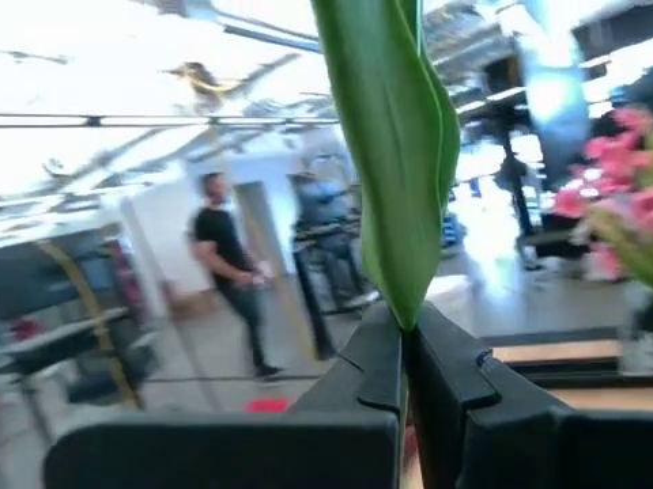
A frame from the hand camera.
Tell me how far into the scene pixel (308, 285) sits, measured from the camera.
Answer: 3.9 m.
I want to know how far pixel (114, 131) is from the camera.
Answer: 4.2 m.
Which is nearer in depth, pixel (369, 338) or pixel (174, 121)?
Answer: Pixel (369, 338).
How far off is pixel (206, 371) from whoever took this picture?
Answer: 3.7 m.
how far between pixel (174, 121) and pixel (308, 285)
Answer: 2.0 m.
From this vantage point, how far off is pixel (139, 57)?
Answer: 3.9 m.
What is the depth value of pixel (74, 98)?
Answer: 3.9 m.
